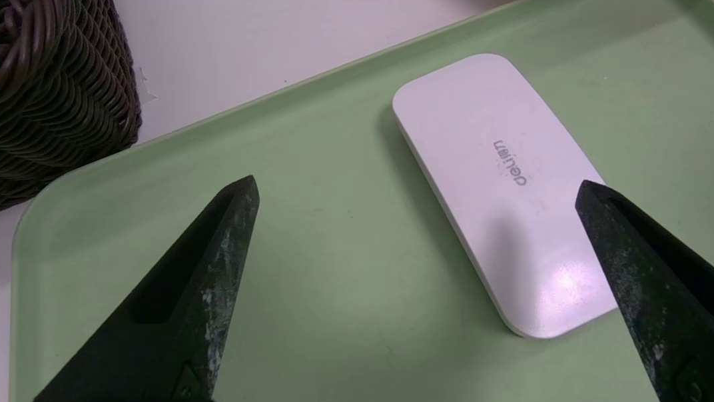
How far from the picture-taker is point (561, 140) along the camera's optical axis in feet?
0.57

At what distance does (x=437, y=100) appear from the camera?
7.70 inches

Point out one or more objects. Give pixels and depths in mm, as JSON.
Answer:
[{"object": "green tray", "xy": [332, 282], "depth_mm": 198}]

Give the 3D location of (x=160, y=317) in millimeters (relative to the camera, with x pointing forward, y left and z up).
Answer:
(79, 35, -21)

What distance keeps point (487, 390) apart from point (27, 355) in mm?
209

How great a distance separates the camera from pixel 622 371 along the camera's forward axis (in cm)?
16.0

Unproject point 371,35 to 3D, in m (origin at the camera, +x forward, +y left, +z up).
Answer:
(0.261, -0.009, 0.101)

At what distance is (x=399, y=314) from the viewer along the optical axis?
186mm

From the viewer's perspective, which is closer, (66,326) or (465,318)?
(465,318)

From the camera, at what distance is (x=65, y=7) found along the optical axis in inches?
6.69

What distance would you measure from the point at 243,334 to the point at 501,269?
0.12 meters

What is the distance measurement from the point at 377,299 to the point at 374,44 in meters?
0.15

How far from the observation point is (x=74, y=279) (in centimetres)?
22.4

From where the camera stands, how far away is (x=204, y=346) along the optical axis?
0.08 meters

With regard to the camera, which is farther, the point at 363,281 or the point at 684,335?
the point at 363,281

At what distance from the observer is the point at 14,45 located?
15.3 cm

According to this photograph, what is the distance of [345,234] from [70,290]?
0.464 ft

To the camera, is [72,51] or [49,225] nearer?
[72,51]
